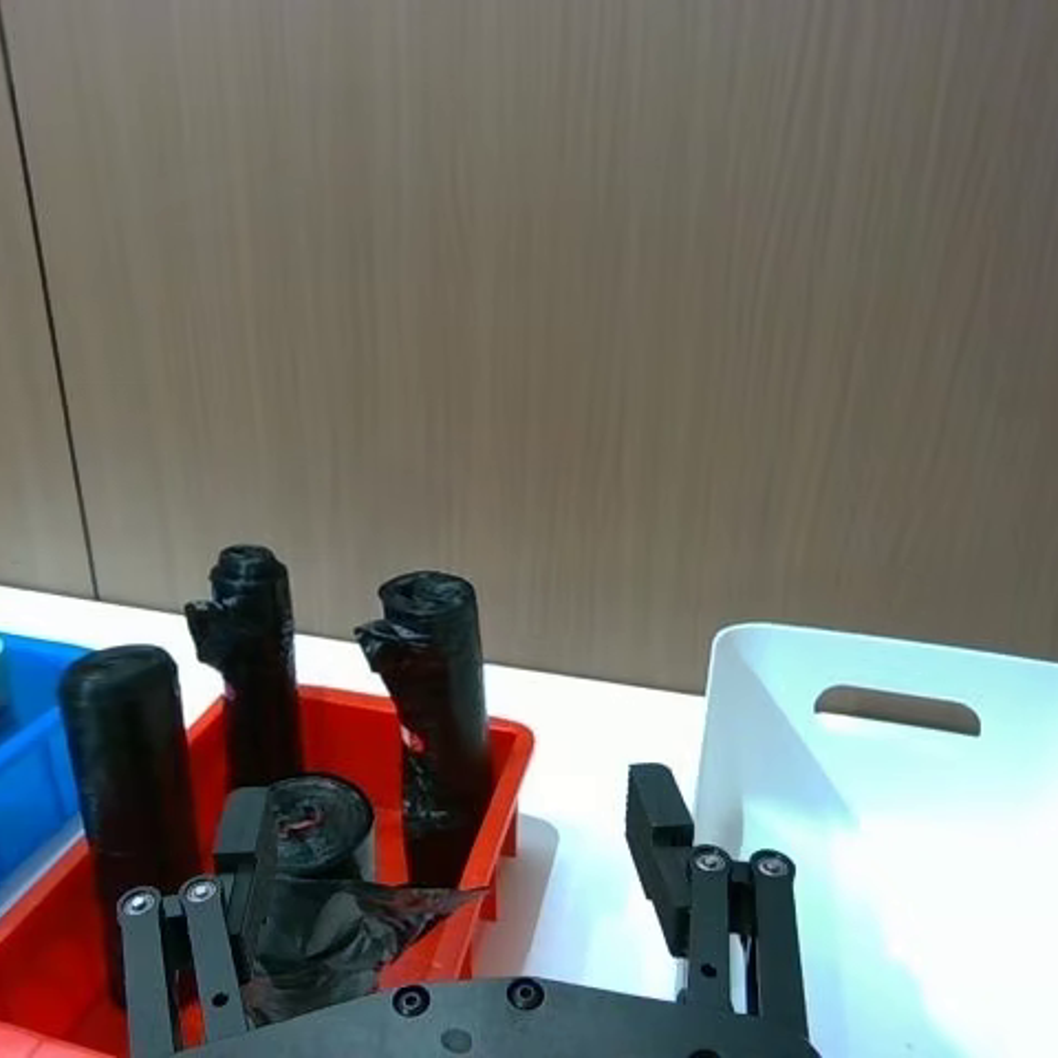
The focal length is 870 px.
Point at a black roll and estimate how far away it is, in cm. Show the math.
Location: (122, 717)
Endpoints: (85, 828), (192, 815)
Span in pixels = √((192 - 85)² + (828 - 815)²) = 108 px
Real span ≈ 4.1 cm
Depth = focal length × real span / span in pixels = 870 × 4.1 / 108 = 33.0 cm
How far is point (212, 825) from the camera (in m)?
0.46
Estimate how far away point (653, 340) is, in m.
0.54
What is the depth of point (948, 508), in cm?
51.8
